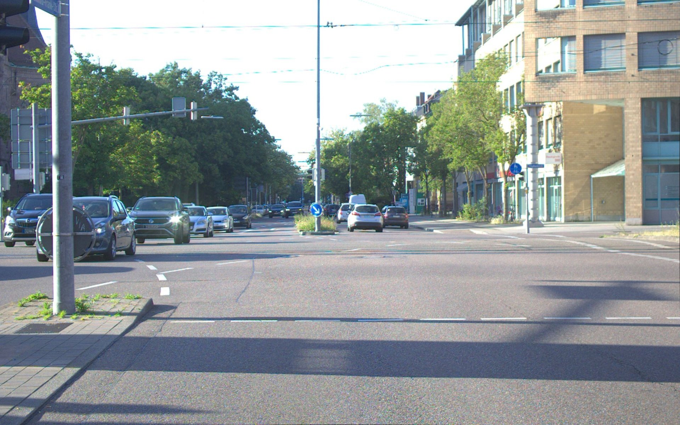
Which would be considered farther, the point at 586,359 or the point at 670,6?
the point at 670,6

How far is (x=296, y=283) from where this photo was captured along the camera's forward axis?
751 inches

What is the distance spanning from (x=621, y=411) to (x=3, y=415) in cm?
423

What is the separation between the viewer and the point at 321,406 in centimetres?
849

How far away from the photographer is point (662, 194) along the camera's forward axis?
215 feet

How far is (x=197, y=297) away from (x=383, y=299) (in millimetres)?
2703

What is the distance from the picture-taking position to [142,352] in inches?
447

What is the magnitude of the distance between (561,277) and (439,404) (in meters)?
11.2

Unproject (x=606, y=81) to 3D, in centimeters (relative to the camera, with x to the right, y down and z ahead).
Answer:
(1452, -678, 6563)

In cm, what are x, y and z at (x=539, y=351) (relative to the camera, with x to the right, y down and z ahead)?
(186, 132, 1119)

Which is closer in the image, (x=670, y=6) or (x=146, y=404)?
(x=146, y=404)

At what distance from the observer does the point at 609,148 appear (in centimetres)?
7656

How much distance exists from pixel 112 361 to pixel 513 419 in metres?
4.09

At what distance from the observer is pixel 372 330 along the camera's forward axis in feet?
42.2

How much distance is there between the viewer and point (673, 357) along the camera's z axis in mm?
10876

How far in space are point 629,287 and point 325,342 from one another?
746 centimetres

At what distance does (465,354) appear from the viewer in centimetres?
1105

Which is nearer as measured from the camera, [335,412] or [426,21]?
[335,412]

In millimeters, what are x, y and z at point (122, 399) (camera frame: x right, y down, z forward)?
(-1584, 1394, 8914)

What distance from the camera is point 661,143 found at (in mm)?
65435

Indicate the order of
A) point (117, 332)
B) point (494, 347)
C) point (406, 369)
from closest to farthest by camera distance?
point (406, 369) → point (494, 347) → point (117, 332)

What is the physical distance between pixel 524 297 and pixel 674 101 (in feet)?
180

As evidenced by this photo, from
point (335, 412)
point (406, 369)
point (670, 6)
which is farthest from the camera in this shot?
point (670, 6)
